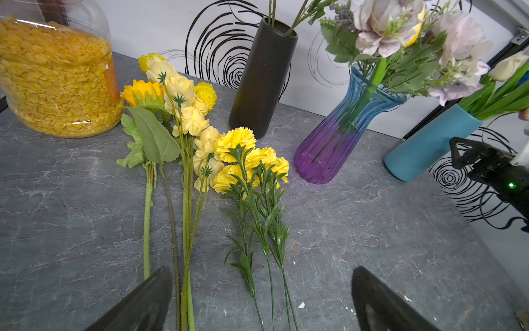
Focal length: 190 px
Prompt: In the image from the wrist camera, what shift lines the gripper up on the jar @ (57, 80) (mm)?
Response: 263 mm to the left / 74 mm up

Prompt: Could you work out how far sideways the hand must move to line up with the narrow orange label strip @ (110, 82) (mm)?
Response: 238 mm to the left

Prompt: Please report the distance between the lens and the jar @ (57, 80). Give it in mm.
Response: approx. 236 mm

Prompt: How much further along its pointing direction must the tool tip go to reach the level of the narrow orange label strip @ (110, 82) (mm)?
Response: approx. 251 mm

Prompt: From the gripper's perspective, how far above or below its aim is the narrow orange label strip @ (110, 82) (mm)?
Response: 68 mm up

